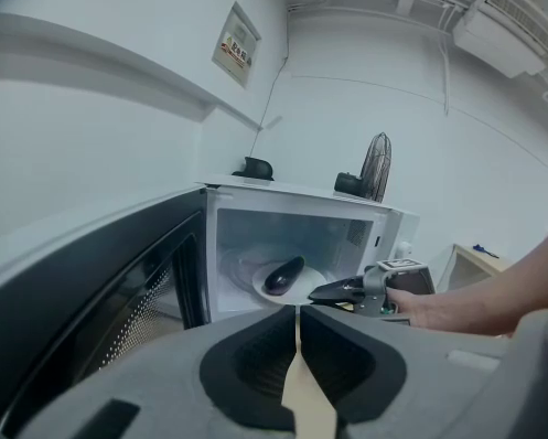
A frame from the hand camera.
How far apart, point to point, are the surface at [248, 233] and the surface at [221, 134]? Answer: 1012 millimetres
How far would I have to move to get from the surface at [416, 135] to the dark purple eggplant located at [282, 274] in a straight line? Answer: 1821 millimetres
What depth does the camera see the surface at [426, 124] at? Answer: 1093 millimetres
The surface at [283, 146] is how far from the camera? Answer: 1620 millimetres
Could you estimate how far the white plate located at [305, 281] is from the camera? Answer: 352 millimetres
